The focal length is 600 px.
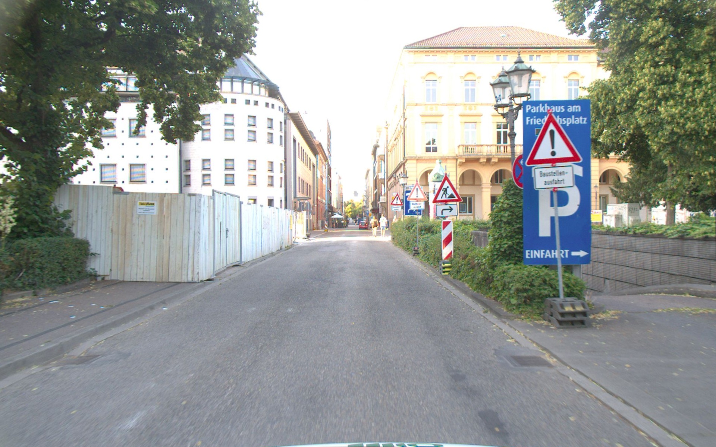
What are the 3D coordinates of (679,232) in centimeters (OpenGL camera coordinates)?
(695, -26, -1324)

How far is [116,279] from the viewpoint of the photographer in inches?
556

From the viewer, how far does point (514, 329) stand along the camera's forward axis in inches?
335

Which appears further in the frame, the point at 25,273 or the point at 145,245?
the point at 145,245

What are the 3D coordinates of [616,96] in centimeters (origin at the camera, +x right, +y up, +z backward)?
(927, 433, -2209)

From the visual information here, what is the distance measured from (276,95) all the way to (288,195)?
9765 millimetres

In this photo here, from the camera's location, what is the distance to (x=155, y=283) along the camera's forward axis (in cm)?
1364

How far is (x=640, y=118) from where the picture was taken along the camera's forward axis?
67.9 ft

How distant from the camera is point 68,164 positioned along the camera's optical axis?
540 inches

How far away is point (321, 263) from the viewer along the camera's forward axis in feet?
69.1

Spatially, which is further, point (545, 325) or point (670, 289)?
point (670, 289)

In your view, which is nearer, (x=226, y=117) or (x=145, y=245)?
(x=145, y=245)

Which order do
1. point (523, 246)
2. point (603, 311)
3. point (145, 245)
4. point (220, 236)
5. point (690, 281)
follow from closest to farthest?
point (603, 311) < point (523, 246) < point (690, 281) < point (145, 245) < point (220, 236)

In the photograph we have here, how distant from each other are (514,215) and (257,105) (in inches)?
1724

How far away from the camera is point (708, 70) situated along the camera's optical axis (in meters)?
20.2

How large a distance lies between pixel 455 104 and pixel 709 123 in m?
40.9

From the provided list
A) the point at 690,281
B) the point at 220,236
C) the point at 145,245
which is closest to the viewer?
the point at 690,281

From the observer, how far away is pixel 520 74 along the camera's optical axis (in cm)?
1050

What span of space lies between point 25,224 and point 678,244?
1424cm

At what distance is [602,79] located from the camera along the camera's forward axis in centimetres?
2262

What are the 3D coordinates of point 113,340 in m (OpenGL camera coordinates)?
(-3.38, -1.55, -8.11)

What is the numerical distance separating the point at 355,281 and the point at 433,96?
47.3 metres

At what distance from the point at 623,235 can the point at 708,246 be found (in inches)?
155
